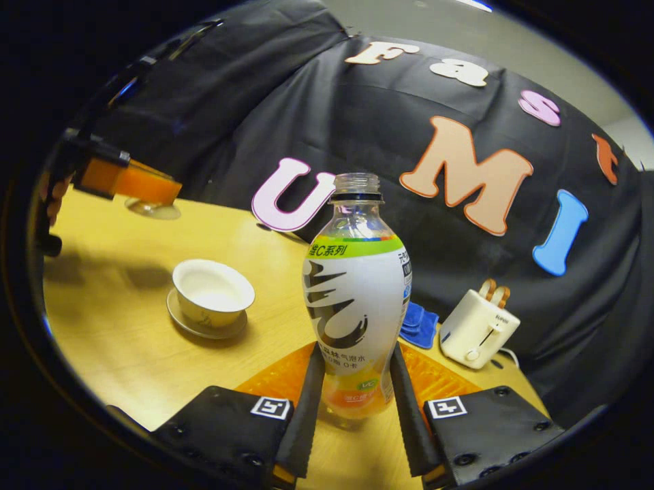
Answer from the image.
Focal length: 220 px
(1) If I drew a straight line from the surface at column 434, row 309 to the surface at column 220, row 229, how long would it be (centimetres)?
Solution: ~74.9cm
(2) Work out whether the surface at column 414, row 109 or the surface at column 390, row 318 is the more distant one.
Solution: The surface at column 414, row 109
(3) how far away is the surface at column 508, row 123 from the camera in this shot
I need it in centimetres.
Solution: ~46.9cm
